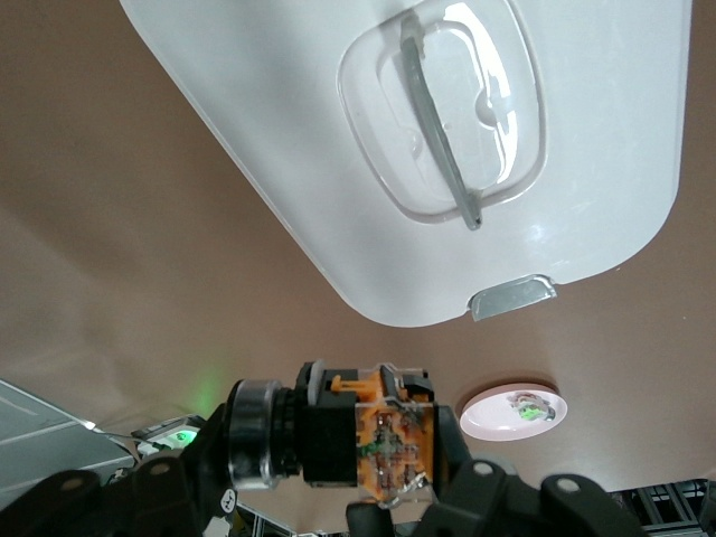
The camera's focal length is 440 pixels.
Seen from the camera, which is farther off, pixel [220, 44] or the switch at [365, 425]? Tell me briefly. -> Pixel [220, 44] sits farther back.
Which one is farther, camera-wise: pixel [314, 415] or pixel [641, 339]? Tell me briefly. -> pixel [641, 339]
depth of pixel [285, 115]
Roughly is fine. Tell me briefly. -> Somewhere near 23 cm.
